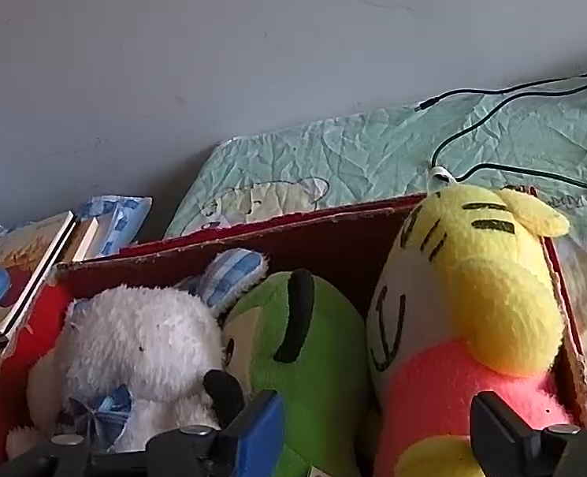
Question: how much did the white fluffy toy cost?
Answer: Can't tell its price from the photo.

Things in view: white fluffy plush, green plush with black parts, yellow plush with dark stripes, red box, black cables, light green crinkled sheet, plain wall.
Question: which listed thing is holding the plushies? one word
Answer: Box

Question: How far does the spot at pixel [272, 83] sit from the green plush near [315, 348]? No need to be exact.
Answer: 20 inches

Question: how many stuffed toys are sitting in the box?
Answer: There are three stuffed toys in the box.

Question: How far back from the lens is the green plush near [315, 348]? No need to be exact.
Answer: 9 inches

